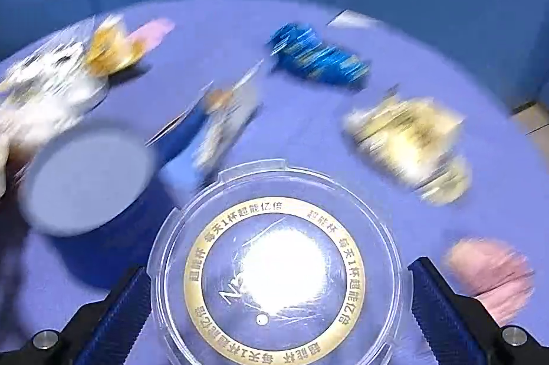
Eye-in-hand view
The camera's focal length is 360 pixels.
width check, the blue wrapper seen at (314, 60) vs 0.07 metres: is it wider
no

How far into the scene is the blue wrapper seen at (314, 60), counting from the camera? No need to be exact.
27 centimetres

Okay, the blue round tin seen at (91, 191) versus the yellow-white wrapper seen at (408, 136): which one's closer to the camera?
the blue round tin

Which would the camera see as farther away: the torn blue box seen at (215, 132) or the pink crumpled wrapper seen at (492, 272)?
the torn blue box

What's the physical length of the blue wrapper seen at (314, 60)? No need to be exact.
8 centimetres

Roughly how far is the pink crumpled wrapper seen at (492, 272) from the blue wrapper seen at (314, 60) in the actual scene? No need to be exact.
20 centimetres

